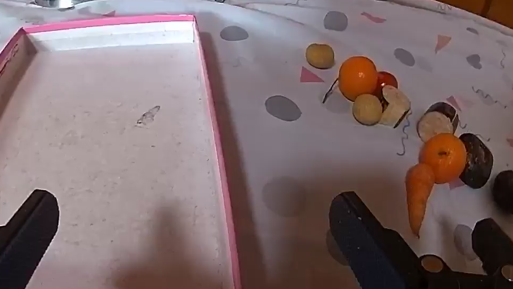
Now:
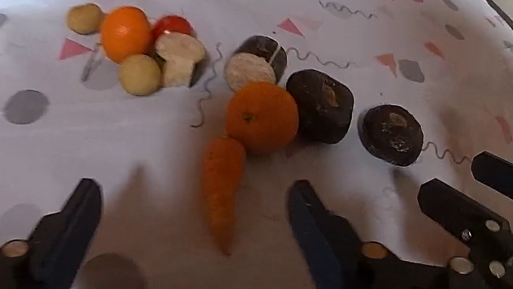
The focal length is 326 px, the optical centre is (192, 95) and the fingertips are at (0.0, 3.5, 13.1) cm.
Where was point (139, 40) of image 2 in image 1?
[372, 84]
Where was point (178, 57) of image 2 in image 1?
[395, 104]
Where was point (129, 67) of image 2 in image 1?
[366, 102]
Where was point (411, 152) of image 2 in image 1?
out of view
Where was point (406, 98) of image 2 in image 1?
out of view
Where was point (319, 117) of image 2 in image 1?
[474, 167]
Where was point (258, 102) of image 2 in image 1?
[451, 145]
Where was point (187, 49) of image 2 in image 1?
[400, 100]
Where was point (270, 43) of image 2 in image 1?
[451, 109]
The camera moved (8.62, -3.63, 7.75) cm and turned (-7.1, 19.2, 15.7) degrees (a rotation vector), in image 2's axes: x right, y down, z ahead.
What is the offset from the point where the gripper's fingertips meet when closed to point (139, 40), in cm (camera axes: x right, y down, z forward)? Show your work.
Match in image 1: (372, 84)
Lens distortion: too large to triangulate
Depth by eye ~ 20.7 cm
Right of the camera ~ -3.5 cm
Down from the camera ~ -3.6 cm
Offset = (right, down, depth) - fingertips = (-3.5, -3.6, 20.7) - (0.0, 3.5, 13.1) = (-3.5, -7.1, 7.6) cm
Between the fingers? no
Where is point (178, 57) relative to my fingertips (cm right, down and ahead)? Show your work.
Match in image 1: (395, 104)
Lens distortion: too large to triangulate
Depth by eye ~ 20.0 cm
Right of the camera = (x - centre x) * depth / focal length = (178 - 192) * 20.0 / 326 = -0.9 cm
Down from the camera = (y - centre y) * depth / focal length = (57 - 95) * 20.0 / 326 = -2.3 cm
Offset = (right, down, depth) - fingertips = (-0.9, -2.3, 20.0) - (0.0, 3.5, 13.1) = (-0.9, -5.8, 6.9) cm
Between the fingers? no
